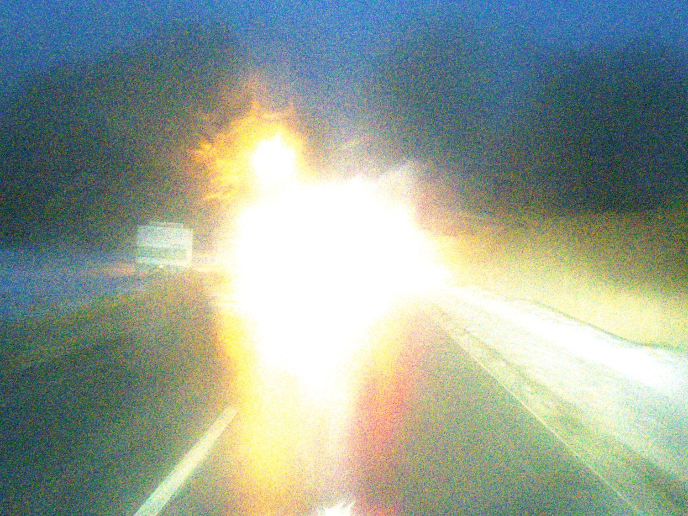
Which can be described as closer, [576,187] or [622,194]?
[622,194]

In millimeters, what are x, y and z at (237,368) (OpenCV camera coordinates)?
(-1393, 1381, 9768)

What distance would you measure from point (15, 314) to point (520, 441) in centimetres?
1198

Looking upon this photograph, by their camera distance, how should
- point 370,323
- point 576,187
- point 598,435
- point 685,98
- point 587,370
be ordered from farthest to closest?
point 576,187 → point 685,98 → point 370,323 → point 587,370 → point 598,435

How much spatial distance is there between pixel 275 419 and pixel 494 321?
32.4 ft

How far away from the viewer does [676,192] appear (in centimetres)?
1001

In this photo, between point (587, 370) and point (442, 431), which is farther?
point (587, 370)

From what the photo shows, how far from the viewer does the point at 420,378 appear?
29.7 feet

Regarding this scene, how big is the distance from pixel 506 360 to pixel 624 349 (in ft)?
5.56

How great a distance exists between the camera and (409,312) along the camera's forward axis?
62.9 ft

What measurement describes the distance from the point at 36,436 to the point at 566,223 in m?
12.3

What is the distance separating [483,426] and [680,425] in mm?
1675

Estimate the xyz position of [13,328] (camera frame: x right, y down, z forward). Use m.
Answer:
(-5.67, 1.15, 12.95)

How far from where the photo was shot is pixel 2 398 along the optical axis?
774 cm

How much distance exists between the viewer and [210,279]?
1149 inches

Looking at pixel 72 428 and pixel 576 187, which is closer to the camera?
pixel 72 428

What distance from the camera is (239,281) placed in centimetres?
3115

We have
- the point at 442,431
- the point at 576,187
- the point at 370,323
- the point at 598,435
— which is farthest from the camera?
the point at 576,187

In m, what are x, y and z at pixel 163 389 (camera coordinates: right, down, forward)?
(-2.01, 1.39, 8.31)

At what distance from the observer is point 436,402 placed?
7.71 m

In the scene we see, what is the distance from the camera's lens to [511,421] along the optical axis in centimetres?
689

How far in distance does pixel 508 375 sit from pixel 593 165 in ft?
189

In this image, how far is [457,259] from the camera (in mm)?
34213
